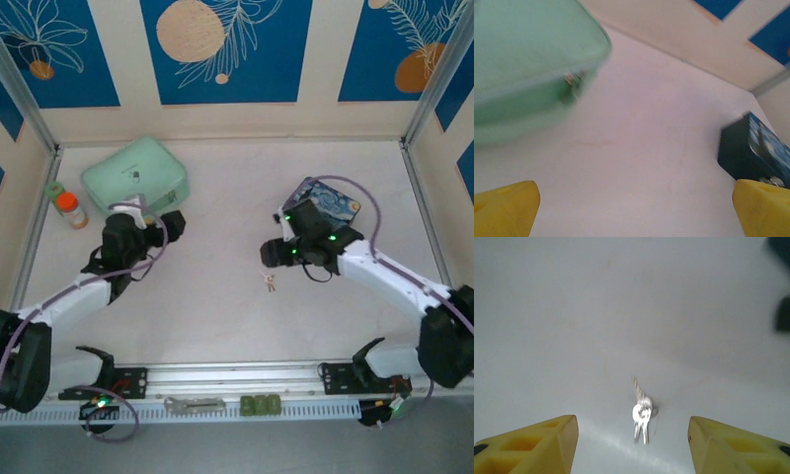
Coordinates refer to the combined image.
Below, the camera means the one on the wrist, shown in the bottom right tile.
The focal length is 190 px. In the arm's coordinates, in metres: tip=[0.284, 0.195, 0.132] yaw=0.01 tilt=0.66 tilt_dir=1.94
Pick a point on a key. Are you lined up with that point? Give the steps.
Key: at (642, 416)
Where the gripper would land if lowered straight down: (661, 403)
Gap right in the image ≈ -0.020 m
Gap up in the image ≈ -0.014 m
Image right, in the arm's axes = (cos(yaw), sin(yaw)) = (cos(0.01), sin(0.01)) = (1.000, 0.010)
Image up, in the arm's axes = (-sin(yaw), cos(yaw)) = (-0.010, 1.000)
Move = gap right × image right + gap up × image up = -0.020 × (1.000, 0.010) + (-0.014) × (-0.010, 1.000) = (-0.020, -0.014) m
Goal = tip + move = (0.284, 0.195) + (-0.020, -0.014) = (0.264, 0.181) m
Distance to move = √((-0.020)² + (-0.014)²) = 0.024 m
Lined up (within 0.02 m)? 0.024 ≥ 0.02, so no
